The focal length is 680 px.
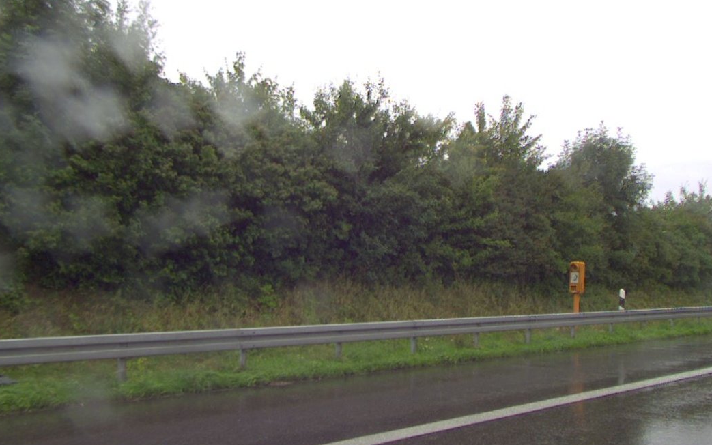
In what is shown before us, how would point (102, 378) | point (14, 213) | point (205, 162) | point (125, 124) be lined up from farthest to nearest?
point (205, 162) > point (125, 124) > point (14, 213) > point (102, 378)

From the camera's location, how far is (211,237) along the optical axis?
14.1m

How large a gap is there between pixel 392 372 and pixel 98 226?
609 centimetres

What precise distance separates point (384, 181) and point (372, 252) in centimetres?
181

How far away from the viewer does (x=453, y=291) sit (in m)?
20.7

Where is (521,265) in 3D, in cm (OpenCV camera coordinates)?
(532, 134, 2233)

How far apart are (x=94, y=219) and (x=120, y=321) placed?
75.8 inches

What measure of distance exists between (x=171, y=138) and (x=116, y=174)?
1.43 metres

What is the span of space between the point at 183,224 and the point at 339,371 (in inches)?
189

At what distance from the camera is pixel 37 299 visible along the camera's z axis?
12.1 m

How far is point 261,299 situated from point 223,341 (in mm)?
5303

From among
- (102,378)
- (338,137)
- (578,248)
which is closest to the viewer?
(102,378)

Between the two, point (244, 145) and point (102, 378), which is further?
point (244, 145)

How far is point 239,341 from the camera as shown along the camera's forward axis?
33.3ft

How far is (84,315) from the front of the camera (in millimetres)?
12434

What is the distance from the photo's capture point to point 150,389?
8666mm

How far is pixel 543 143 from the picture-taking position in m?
24.0

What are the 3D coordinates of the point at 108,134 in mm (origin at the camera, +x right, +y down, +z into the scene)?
(-4668, -1612, 12678)

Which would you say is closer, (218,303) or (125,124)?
(125,124)

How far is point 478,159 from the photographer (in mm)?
23294

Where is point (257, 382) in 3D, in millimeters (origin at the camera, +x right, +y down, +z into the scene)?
(-1475, 2285, 9844)

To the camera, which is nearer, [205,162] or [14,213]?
[14,213]

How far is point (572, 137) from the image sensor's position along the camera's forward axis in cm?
2937
